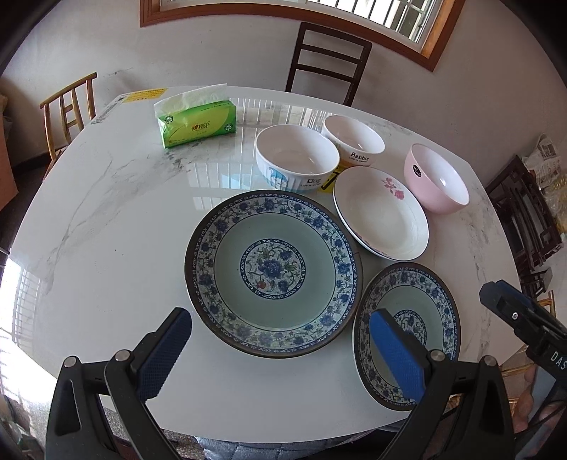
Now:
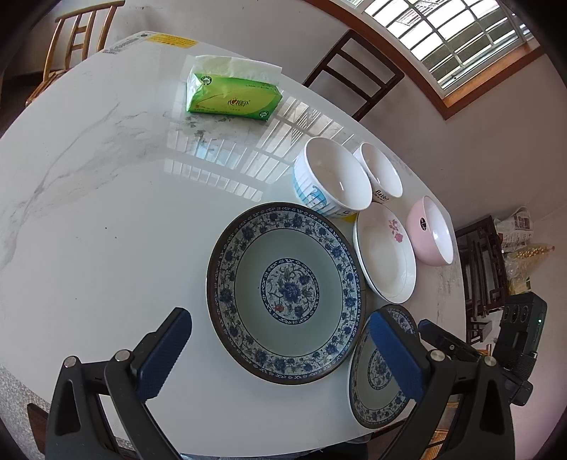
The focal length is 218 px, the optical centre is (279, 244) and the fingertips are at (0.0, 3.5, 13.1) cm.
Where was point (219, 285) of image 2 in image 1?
[198, 271]
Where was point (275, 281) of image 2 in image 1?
[254, 261]
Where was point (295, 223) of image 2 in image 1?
[267, 206]
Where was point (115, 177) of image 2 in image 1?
[118, 214]
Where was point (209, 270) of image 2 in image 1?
[186, 260]
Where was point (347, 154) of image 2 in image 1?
[306, 131]
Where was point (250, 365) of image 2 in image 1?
[230, 339]
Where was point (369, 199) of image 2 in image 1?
[335, 162]
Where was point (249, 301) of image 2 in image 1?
[229, 282]
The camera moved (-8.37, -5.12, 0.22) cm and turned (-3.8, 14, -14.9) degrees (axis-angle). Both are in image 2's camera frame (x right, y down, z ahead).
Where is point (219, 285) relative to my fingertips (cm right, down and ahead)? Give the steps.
Match in image 1: (198, 271)
Lens distortion: small
With the camera's turn undone = (198, 271) rotated by (3.8, -14, 14.9) degrees = (128, 227)
Shift in x = 128 − 219 = -91 px
Pixels from centre = 128 − 279 = -151 px
Depth = (focal length × move right − pixels from centre × move ahead) ÷ shift = (218 × (-8.37) − (-151) × 0.22) ÷ (-91) = (-1824.66 − (-33.22)) ÷ (-91) = -1791.44 ÷ (-91) = 19.7 cm
Right of the camera ≈ -5.6 cm
Down from the camera ≈ 3.8 cm
Offset = (right, down, depth) − fingertips = (-5.6, 3.8, 19.7) − (0.0, 3.5, 13.1) = (-5.6, 0.3, 6.6) cm
Between the fingers? no
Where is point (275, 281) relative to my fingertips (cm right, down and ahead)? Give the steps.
Match in image 1: (254, 261)
Lens distortion: small
With the camera's turn undone = (254, 261) rotated by (3.8, -14, 14.9) degrees = (196, 233)
Shift in x = 196 − 275 = -79 px
Pixels from centre = 196 − 279 = -83 px
Depth = (focal length × move right − pixels from centre × move ahead) ÷ shift = (218 × (-8.37) − (-83) × 0.22) ÷ (-79) = (-1824.66 − (-18.26)) ÷ (-79) = -1806.4 ÷ (-79) = 22.9 cm
Right of the camera = (x − centre x) × depth ÷ focal length = (275 − 279) × 22.9 ÷ 218 = -0.4 cm
Down from the camera = (y − centre y) × depth ÷ focal length = (281 − 244) × 22.9 ÷ 218 = 3.9 cm
Offset = (right, down, depth) − fingertips = (-0.4, 3.9, 22.9) − (0.0, 3.5, 13.1) = (-0.4, 0.4, 9.8) cm
Between the fingers? no
